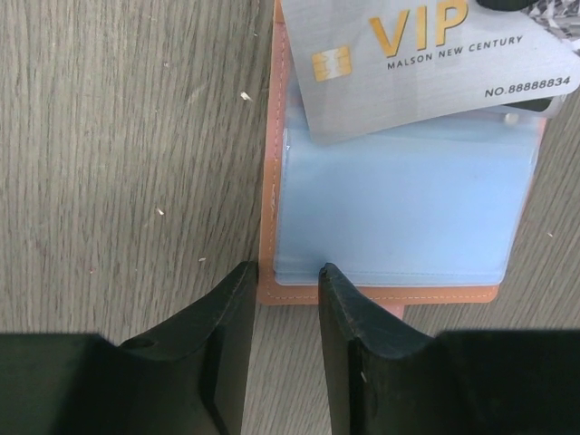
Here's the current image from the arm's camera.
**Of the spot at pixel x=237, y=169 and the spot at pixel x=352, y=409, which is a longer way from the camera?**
The farther one is the spot at pixel x=237, y=169.

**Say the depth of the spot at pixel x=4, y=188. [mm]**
126mm or so.

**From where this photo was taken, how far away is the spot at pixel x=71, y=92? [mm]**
Its depth is about 120mm.

